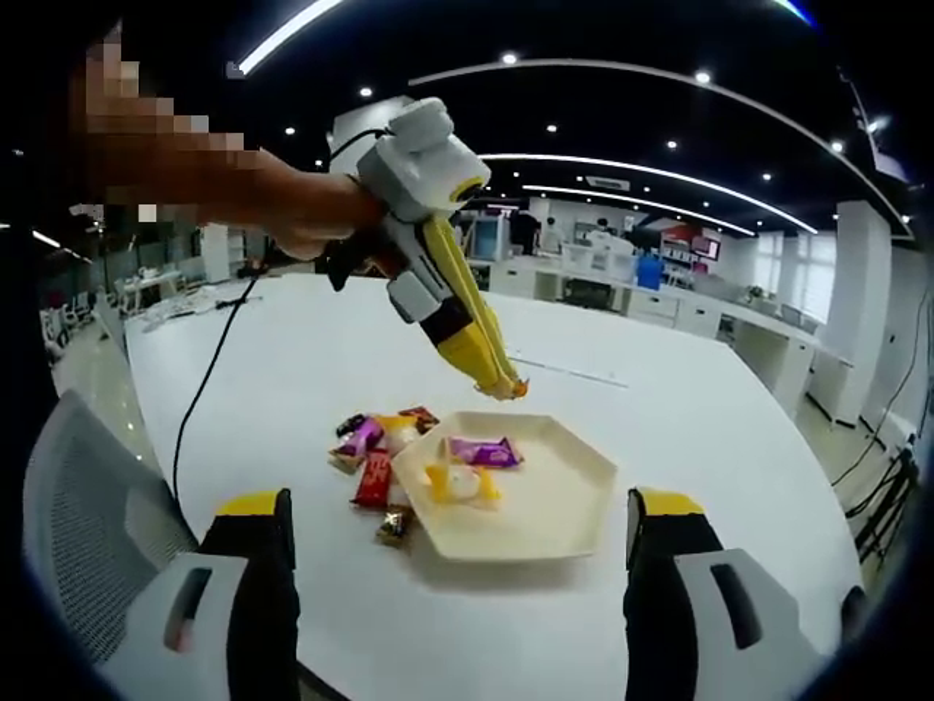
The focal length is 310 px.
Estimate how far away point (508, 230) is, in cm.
258.9
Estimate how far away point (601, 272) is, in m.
2.301
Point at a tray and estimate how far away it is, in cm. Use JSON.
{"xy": [552, 507], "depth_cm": 26.0}
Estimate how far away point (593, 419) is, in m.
0.412
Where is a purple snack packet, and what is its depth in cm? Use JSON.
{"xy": [498, 456], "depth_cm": 31.0}
